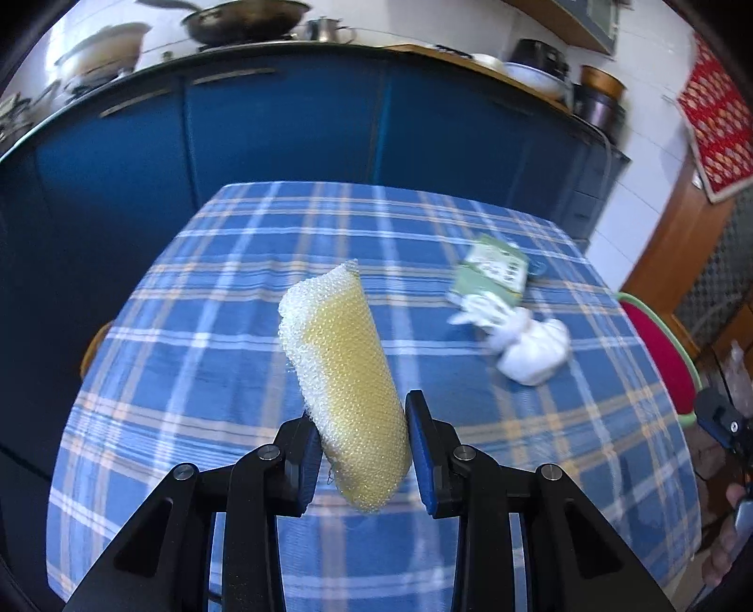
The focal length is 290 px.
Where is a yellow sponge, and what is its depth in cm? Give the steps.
Location: (328, 330)
Edge pixels: (306, 402), (390, 376)
Size in the image = sqrt((390 - 306)**2 + (402 - 376)**2) = 88 px
Real size ~ 3.2 cm
Distance = focal length * real size / size in the image = 290 * 3.2 / 88 = 10.5 cm
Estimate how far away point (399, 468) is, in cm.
9.4
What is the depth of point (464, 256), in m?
0.293
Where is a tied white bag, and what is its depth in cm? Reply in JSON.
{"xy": [534, 347], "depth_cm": 16.6}
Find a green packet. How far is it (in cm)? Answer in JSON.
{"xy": [495, 266], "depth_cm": 24.1}
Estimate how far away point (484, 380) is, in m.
0.188
